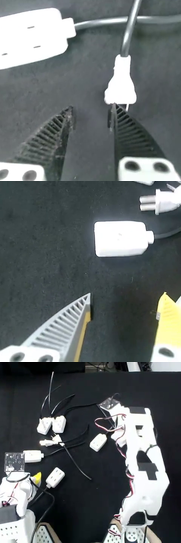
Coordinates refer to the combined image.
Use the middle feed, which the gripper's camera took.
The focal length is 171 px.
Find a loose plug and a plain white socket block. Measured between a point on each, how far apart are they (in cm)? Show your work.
Loose plug: pixel (169, 200), depth ≈ 17.0 cm
Plain white socket block: pixel (120, 238), depth ≈ 15.7 cm
Gap across the image ≈ 6.4 cm
Depth gap = 17.0 − 15.7 = 1.3 cm
Total distance = √(gap across the image² + depth gap²) = √(6.4² + 1.3²) = 6.5 cm
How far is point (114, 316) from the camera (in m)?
0.159
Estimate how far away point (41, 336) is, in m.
0.083
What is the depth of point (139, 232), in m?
0.161
